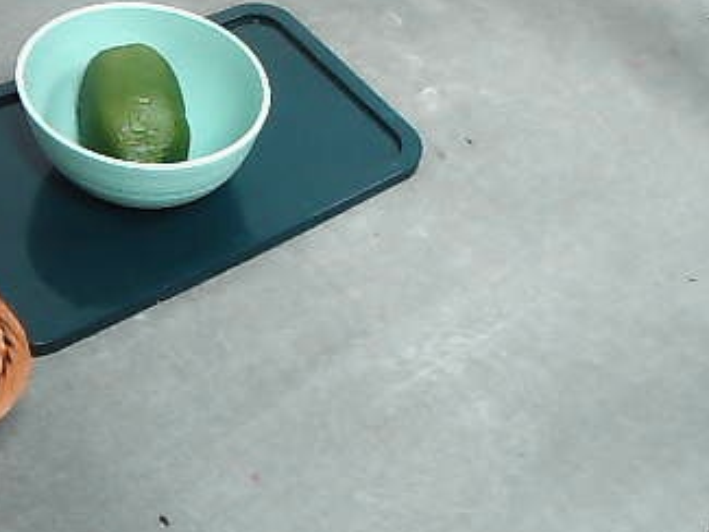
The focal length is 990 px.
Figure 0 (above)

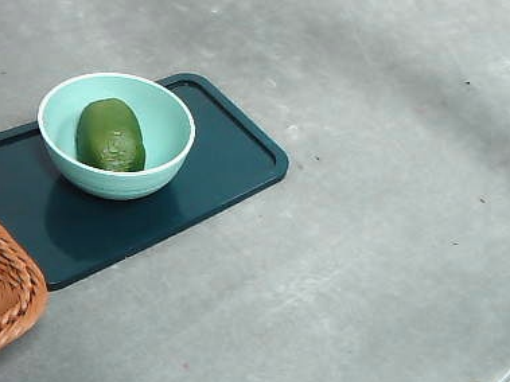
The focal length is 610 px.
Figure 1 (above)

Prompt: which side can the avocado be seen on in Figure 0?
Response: left

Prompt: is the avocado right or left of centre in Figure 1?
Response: left

